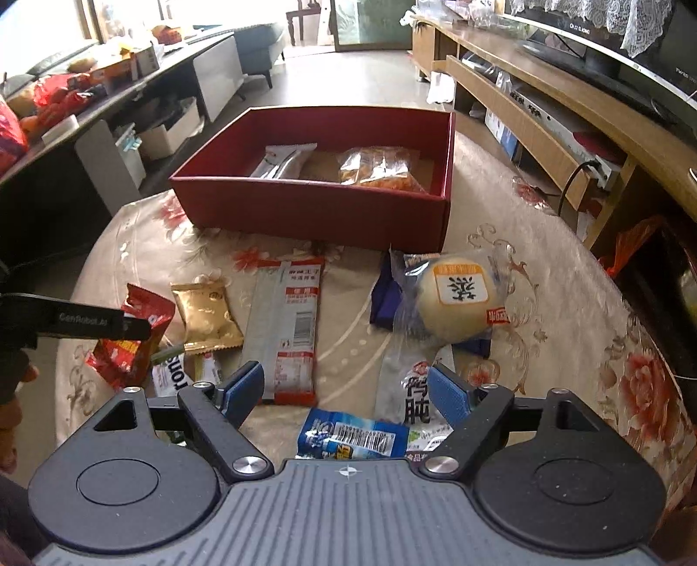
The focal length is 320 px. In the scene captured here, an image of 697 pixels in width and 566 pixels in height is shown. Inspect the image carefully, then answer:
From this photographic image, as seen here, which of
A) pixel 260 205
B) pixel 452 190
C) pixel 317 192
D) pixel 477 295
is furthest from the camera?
pixel 452 190

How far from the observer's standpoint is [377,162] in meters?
0.319

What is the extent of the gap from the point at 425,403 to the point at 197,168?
1.087ft

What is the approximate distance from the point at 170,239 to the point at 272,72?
2.041m

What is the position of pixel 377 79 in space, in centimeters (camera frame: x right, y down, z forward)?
(15.5, -114.0, 145.2)

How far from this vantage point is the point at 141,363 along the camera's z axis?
0.723 ft

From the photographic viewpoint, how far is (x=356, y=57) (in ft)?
6.081

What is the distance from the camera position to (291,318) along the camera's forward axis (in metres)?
0.249

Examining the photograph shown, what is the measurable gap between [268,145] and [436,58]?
1058mm

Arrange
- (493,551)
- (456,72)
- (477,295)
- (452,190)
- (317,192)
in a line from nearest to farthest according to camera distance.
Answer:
(493,551) → (477,295) → (317,192) → (452,190) → (456,72)

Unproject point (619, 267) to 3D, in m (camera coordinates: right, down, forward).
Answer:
(0.360, -0.036, 0.320)

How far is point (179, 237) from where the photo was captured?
33.1 cm

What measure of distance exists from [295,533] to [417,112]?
1.295 ft

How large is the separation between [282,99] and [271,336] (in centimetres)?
149.8

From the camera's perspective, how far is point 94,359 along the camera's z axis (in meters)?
0.217

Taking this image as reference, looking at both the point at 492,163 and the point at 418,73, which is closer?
the point at 492,163

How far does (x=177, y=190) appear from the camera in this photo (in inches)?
11.73

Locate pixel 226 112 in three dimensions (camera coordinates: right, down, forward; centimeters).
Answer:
(-58.0, -86.8, 130.2)

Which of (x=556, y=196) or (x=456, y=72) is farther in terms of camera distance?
(x=456, y=72)

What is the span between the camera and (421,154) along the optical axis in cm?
36.7

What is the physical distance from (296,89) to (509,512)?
5.908ft

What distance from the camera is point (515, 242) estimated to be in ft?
0.941

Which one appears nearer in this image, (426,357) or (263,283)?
(426,357)
